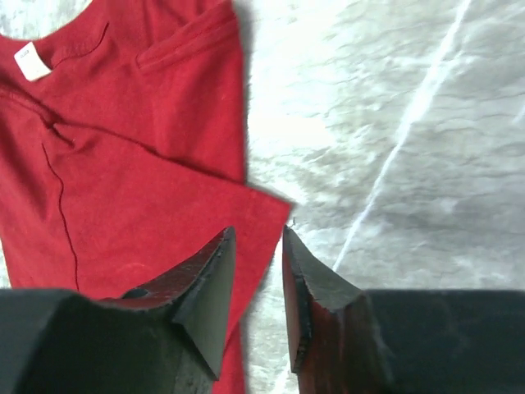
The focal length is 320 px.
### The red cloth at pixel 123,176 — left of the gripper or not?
yes

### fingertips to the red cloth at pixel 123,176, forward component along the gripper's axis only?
2.8 in forward.

